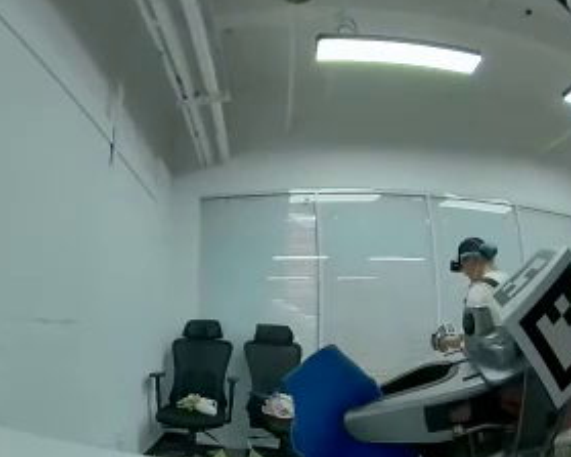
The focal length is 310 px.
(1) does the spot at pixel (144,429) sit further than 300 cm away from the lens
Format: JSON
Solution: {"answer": false}
